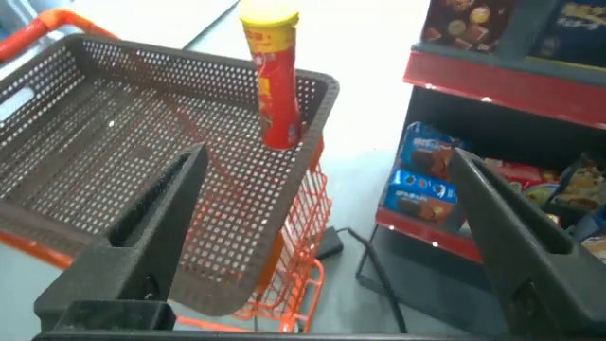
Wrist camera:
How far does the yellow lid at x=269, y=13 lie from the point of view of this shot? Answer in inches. About 12.5 in.
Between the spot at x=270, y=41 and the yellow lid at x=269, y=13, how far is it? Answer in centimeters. Looks like 2.7 cm.
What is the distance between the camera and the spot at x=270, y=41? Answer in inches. It's 13.0 in away.
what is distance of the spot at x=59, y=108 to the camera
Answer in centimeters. 54.3 cm.
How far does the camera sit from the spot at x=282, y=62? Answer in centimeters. Estimated at 35.4 cm.
